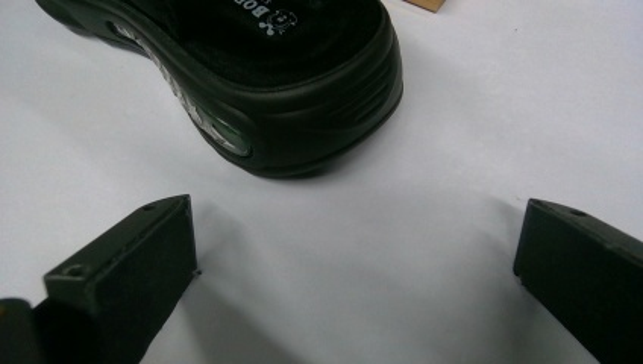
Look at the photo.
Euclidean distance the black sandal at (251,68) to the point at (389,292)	7.4 centimetres
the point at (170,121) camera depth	12.0 centimetres
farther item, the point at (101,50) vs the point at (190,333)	The point at (101,50)
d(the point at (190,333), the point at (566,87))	16.1 centimetres
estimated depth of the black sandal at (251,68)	9.0 centimetres
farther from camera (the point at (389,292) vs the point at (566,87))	The point at (566,87)
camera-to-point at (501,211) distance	10.7 centimetres
